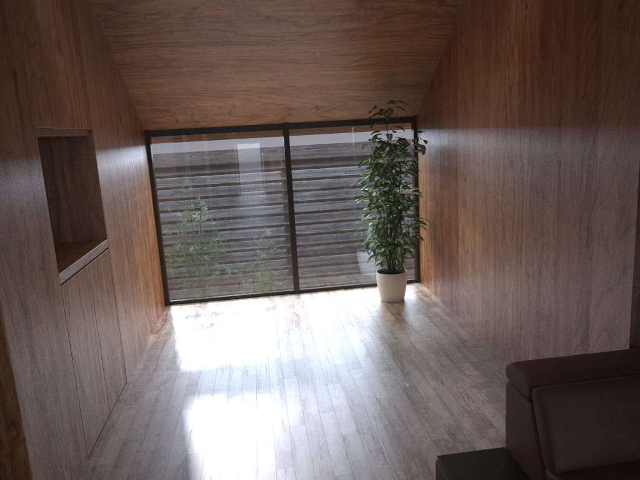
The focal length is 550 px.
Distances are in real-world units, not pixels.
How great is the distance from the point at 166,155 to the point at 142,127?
30 cm

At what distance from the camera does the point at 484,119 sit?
354 cm

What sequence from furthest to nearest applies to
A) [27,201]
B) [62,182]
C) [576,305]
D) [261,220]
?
1. [261,220]
2. [62,182]
3. [576,305]
4. [27,201]

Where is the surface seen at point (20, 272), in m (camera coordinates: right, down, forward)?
(-1.16, 0.11, 2.09)

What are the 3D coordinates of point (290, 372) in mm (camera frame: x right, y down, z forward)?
(-240, 812, 3487)

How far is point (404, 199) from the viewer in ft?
14.7

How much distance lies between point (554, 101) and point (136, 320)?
2975 mm

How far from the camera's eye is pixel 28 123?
2272 mm

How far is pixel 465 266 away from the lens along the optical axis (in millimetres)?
4073

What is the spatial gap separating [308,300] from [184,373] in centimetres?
159

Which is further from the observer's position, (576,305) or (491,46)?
(491,46)

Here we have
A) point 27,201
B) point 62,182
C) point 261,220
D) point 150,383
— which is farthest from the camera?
point 261,220

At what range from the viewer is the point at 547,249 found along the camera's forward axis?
2.89 m

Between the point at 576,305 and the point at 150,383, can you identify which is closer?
the point at 576,305

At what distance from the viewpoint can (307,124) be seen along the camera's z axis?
16.0 ft

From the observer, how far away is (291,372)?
11.4 ft

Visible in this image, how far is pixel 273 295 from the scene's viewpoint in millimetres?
5131

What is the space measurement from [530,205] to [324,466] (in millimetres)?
1739

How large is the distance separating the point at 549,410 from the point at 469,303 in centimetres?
220

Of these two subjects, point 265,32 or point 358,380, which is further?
point 265,32

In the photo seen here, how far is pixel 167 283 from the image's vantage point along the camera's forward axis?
16.4 ft

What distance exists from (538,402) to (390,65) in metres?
3.04

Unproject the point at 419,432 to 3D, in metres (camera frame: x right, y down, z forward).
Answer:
(0.44, 0.93, 2.72)
